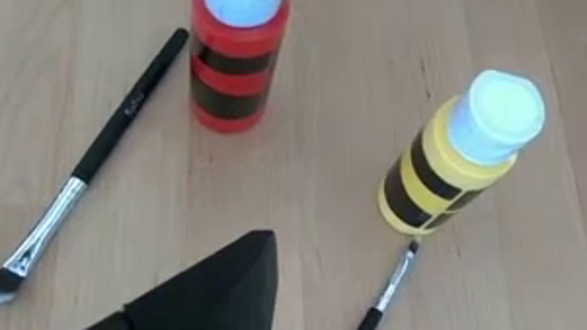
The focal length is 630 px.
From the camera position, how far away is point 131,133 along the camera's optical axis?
280 mm

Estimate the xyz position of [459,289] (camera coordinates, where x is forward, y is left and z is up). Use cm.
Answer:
(27.5, -7.4, -5.5)

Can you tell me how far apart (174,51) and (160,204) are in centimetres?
7.0

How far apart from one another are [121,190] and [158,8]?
9.0cm

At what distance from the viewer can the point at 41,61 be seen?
0.940 feet

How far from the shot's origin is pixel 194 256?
26.4 cm

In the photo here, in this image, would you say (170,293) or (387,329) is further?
(387,329)

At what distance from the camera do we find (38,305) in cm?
25.0

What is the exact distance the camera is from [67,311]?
25.0cm

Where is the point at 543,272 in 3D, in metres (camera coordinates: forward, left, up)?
(0.283, -0.116, -0.050)

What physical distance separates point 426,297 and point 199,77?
5.20 inches

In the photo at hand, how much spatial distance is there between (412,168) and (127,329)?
182 mm

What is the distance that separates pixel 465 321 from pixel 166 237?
5.15 inches

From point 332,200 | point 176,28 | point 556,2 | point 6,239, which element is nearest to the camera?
point 6,239

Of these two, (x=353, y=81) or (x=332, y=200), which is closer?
(x=332, y=200)

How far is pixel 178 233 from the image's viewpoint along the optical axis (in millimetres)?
267

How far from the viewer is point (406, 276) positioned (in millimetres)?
274

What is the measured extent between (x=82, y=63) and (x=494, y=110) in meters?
0.182

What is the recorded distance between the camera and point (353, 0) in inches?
12.76

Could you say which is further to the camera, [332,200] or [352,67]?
[352,67]

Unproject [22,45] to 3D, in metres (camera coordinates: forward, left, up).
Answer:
(0.288, 0.114, 0.051)

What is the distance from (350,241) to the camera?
27.6 centimetres

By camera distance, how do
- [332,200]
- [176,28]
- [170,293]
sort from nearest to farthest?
1. [170,293]
2. [332,200]
3. [176,28]
